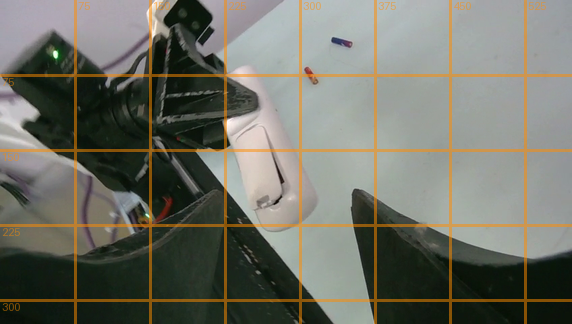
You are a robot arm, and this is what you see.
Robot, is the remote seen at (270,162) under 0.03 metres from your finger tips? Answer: nope
